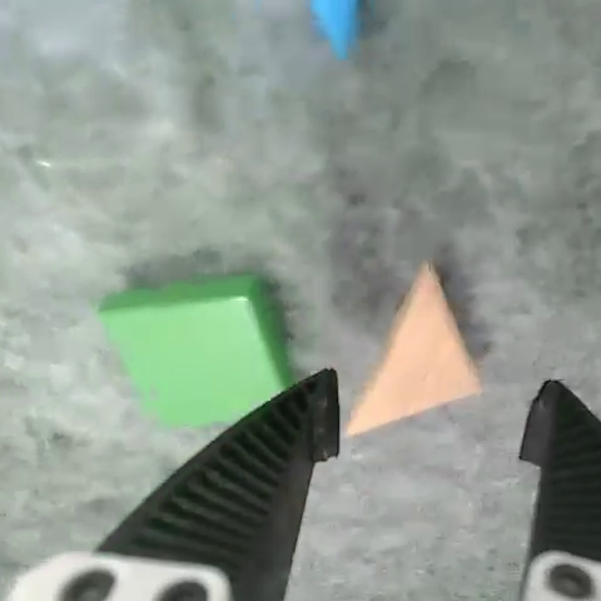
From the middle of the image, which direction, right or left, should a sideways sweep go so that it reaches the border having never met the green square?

right

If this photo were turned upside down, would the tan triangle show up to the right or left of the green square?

left

